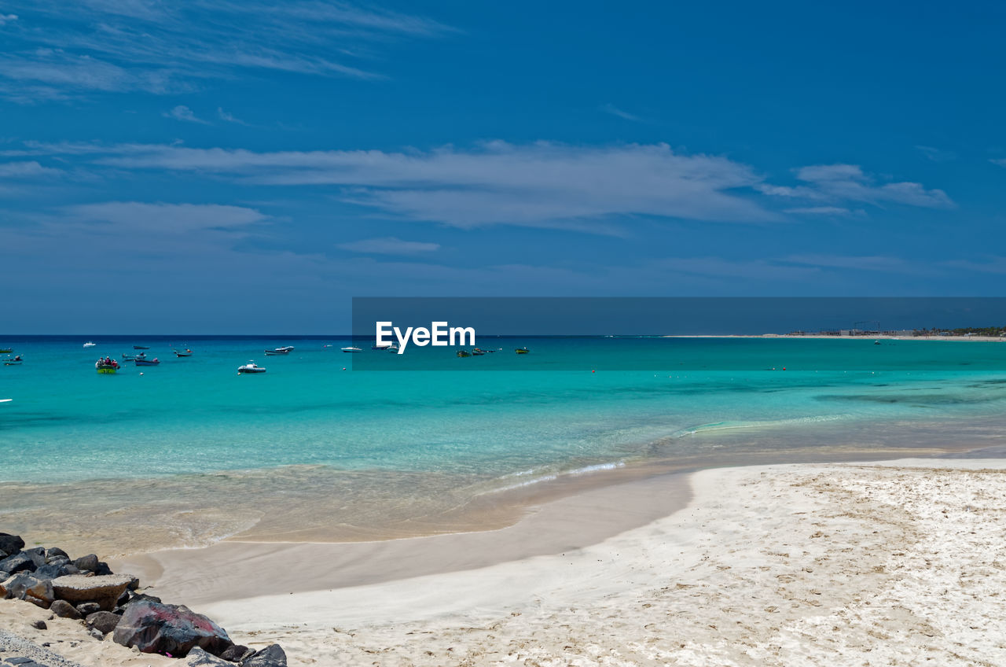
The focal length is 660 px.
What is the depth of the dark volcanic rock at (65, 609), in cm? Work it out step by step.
Edges: (53, 601), (80, 618)
Real span ~ 33.4 cm
Span in the image = sqrt((80 - 53)**2 + (618 - 601)**2) = 32 px
Distance from the camera = focal length * real span / span in the image = 660 * 33.4 / 32 = 688.9 cm
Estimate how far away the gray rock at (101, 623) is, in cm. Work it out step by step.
Edges: (85, 618), (120, 618)
Real span ~ 34.5 cm
Span in the image = 120 - 85 = 35 px
Distance from the camera = focal length * real span / span in the image = 660 * 34.5 / 35 = 650.6 cm
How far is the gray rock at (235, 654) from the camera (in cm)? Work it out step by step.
Edges: (221, 652), (253, 654)
Real span ~ 28.6 cm
Span in the image = sqrt((253 - 221)**2 + (654 - 652)**2) = 32 px
Distance from the camera = focal length * real span / span in the image = 660 * 28.6 / 32 = 589.9 cm
